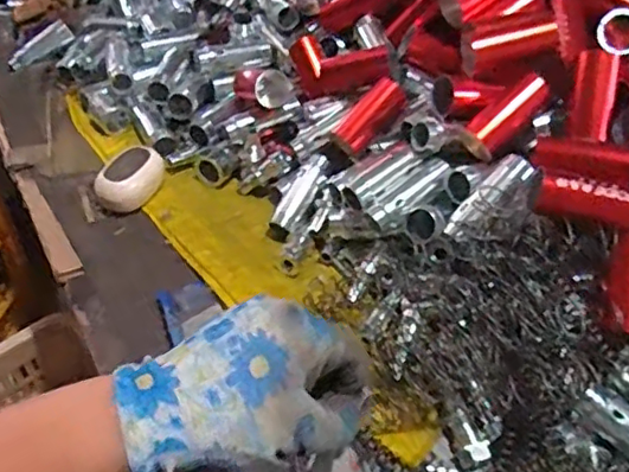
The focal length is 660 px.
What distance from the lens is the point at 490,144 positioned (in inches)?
18.31

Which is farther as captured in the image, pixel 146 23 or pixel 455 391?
pixel 146 23

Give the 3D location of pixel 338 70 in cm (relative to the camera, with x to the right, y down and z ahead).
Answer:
(2.0, -13.9, 55.7)

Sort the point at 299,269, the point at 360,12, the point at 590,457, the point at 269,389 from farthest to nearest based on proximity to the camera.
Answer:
1. the point at 360,12
2. the point at 299,269
3. the point at 590,457
4. the point at 269,389

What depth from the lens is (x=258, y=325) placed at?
0.310 meters

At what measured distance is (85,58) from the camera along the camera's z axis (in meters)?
0.654

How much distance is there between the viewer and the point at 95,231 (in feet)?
1.745

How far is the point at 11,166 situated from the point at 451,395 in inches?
16.59

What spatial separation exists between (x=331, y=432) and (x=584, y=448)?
0.173 meters

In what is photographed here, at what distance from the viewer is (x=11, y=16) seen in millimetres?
734

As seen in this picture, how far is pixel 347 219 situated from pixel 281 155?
0.097 metres

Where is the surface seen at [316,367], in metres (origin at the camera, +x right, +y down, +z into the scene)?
(0.001, 0.063, 0.320)

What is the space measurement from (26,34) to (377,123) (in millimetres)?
432

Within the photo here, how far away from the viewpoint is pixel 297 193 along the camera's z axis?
532mm

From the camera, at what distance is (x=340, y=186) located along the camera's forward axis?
19.56 inches

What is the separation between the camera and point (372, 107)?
526mm

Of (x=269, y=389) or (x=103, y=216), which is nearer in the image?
(x=269, y=389)

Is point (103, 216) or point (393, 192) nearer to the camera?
point (393, 192)

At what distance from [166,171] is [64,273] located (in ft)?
0.432

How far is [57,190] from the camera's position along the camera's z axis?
0.564 m

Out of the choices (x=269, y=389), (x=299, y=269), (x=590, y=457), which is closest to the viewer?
(x=269, y=389)

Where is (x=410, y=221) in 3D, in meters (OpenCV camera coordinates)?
(0.068, -0.010, 0.471)

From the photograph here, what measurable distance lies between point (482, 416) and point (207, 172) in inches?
11.71
